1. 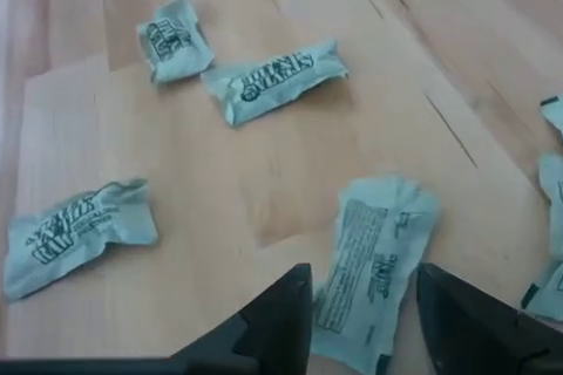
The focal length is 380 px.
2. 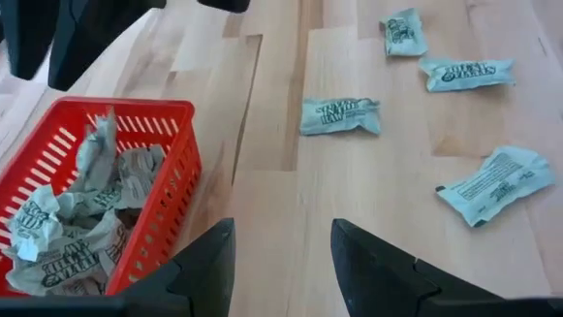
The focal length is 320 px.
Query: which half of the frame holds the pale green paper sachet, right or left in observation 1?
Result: left
